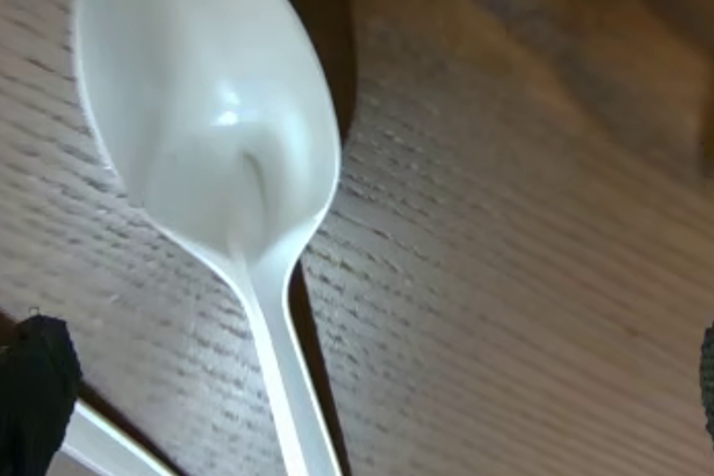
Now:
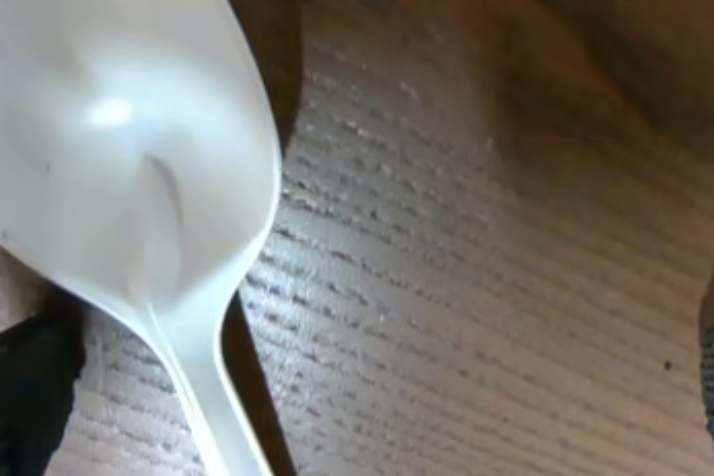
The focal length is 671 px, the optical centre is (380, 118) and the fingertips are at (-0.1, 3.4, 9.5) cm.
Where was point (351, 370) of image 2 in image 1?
[382, 325]
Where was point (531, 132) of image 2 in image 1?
[522, 143]
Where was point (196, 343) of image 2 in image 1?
[272, 291]
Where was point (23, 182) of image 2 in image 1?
[153, 165]
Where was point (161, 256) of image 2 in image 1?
[249, 224]
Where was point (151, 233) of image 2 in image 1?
[242, 207]
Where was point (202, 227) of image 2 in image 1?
[281, 202]
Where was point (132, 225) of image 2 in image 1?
[229, 200]
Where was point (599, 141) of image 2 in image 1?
[574, 150]
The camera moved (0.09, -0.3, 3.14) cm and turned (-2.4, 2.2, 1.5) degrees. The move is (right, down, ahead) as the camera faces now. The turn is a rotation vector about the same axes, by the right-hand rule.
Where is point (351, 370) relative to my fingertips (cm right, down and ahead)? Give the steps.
Same point in image 1: (382, 325)
Lens distortion: small
Without the rotation = (382, 325) rotated by (2.4, -2.2, -1.5) degrees = (361, 295)
Disparity in y = 295 - 370 = -75 px
Pixels from centre = 295 - 118 = 177 px
Depth = (focal length * move down - pixels from centre * move ahead) / disparity = (671 * (-0.3) - 177 * 3.14) / (-75) = (-201.3 - 555.78) / (-75) = -757.08 / (-75) = 10.1 cm
Right of the camera = (x - centre x) * depth / focal length = (351 - 380) * 10.1 / 671 = -0.4 cm
Down from the camera = (y - centre y) * depth / focal length = (370 - 118) * 10.1 / 671 = 3.8 cm
From the fingertips = (right, down, depth) - fingertips = (-0.4, 3.8, 10.1) - (-0.1, 3.4, 9.5) = (-0.3, 0.4, 0.6) cm
Between the fingers? yes
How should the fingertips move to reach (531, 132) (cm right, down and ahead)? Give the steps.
Same point in image 1: (522, 143)
Lens distortion: small
Without the rotation = (522, 143) rotated by (2.4, -2.2, -1.5) degrees = (495, 111)
Disparity in x = 495 - 531 = -36 px
Pixels from centre = 495 - 380 = 115 px
Depth = (focal length * move right - pixels from centre * move ahead) / disparity = (671 * 0.09 - 115 * 3.14) / (-36) = (60.39 - 361.1) / (-36) = -300.71 / (-36) = 8.4 cm
Right of the camera = (x - centre x) * depth / focal length = (531 - 380) * 8.4 / 671 = 1.9 cm
Down from the camera = (y - centre y) * depth / focal length = (132 - 118) * 8.4 / 671 = 0.2 cm
From the fingertips = (right, down, depth) - fingertips = (1.9, 0.2, 8.4) - (-0.1, 3.4, 9.5) = (2.0, -3.2, -1.1) cm
Between the fingers? no
